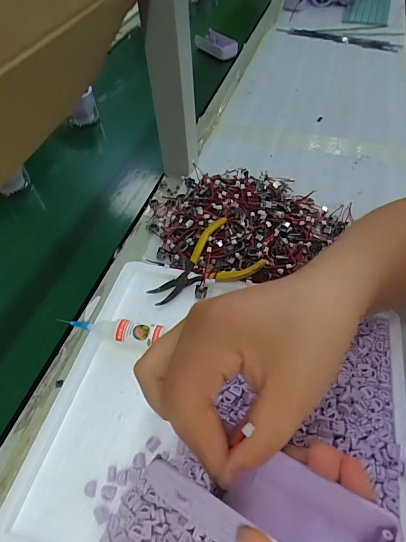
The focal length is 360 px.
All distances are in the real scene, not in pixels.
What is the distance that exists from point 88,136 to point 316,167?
0.406m

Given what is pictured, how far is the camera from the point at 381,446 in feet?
0.864

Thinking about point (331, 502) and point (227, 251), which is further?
point (227, 251)

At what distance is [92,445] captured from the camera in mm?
285

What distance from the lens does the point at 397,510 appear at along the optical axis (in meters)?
0.241

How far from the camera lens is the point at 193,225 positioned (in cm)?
40.5

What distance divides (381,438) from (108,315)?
25.3 centimetres

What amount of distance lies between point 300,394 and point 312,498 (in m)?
0.059

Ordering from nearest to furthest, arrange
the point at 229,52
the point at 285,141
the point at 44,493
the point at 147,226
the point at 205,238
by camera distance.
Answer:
the point at 44,493
the point at 205,238
the point at 147,226
the point at 285,141
the point at 229,52

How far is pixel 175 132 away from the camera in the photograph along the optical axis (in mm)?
460

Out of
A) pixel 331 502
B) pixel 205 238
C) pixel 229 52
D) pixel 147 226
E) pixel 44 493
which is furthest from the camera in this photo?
pixel 229 52

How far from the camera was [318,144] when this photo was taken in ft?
1.754

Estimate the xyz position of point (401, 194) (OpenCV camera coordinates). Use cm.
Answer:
(26.4, -10.2, 47.9)

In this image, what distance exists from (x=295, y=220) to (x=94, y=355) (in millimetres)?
252

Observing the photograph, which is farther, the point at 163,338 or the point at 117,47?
the point at 117,47

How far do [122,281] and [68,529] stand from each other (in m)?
0.210

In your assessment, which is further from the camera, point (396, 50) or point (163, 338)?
point (396, 50)

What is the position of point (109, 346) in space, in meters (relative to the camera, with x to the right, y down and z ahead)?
(-0.085, 0.068, 0.323)

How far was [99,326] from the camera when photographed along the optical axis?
331 millimetres

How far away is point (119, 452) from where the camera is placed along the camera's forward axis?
10.90 inches

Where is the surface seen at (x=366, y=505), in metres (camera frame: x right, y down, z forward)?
(0.072, 0.103, 0.158)

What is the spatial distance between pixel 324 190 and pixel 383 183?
3.20 inches

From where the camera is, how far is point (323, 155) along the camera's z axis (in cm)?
52.1
